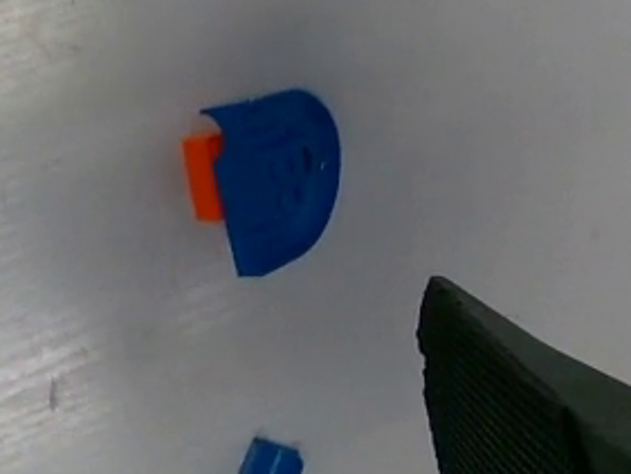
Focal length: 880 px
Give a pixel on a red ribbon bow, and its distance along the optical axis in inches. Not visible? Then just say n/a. n/a
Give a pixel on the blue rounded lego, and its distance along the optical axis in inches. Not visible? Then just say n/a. 277,176, 9.1 inches
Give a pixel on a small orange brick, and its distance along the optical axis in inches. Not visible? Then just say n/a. 203,178, 9.5 inches
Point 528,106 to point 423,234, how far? 2.0 inches
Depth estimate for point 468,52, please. 10.4 inches
